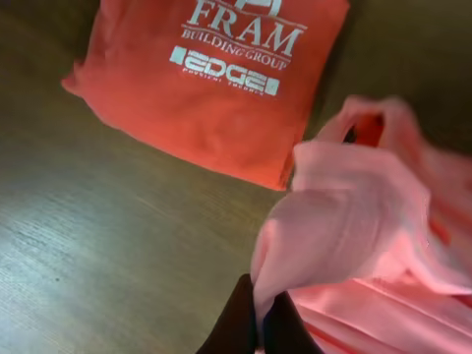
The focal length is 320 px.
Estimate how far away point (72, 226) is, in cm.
32.3
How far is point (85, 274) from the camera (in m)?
0.325
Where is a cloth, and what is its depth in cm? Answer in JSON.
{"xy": [196, 77], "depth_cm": 26.5}
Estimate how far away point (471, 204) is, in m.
0.285
